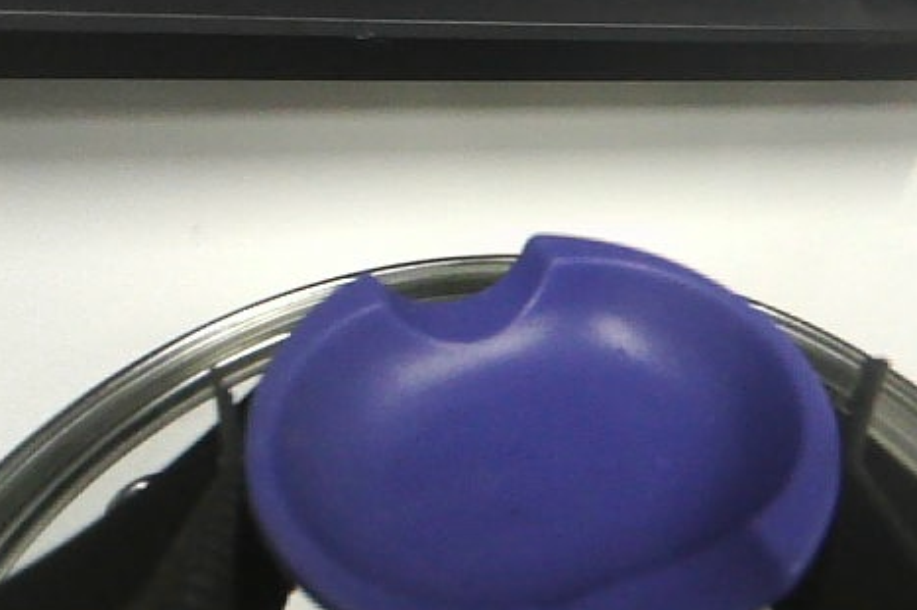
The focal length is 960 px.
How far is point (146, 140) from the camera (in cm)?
39.7
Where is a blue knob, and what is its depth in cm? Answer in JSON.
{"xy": [566, 471], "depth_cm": 10.1}
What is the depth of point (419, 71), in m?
0.36
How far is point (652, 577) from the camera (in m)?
0.09
